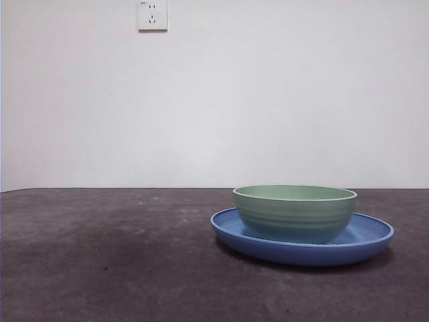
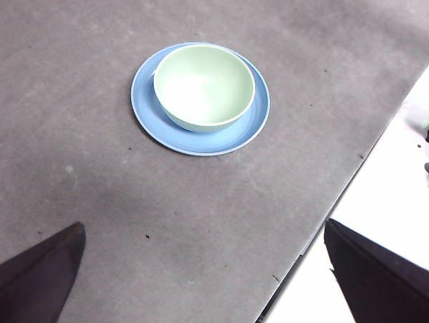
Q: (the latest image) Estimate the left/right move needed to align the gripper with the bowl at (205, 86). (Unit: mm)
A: 2 millimeters to the left.
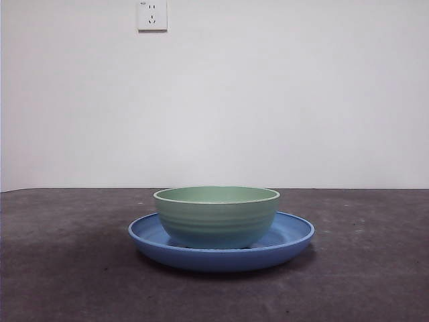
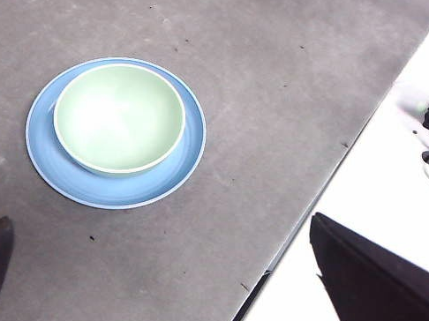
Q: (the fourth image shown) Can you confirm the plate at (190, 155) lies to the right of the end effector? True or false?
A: True.
